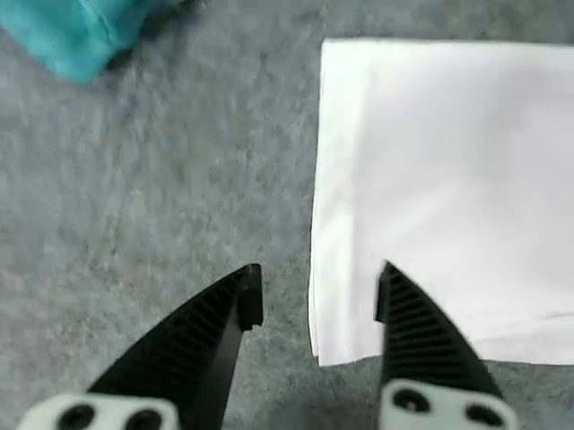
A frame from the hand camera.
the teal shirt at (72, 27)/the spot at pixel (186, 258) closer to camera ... teal shirt at (72, 27)
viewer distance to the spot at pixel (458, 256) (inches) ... 8
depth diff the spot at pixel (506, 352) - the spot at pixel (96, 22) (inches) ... 3
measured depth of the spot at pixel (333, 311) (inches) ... 8
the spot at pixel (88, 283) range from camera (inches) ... 8
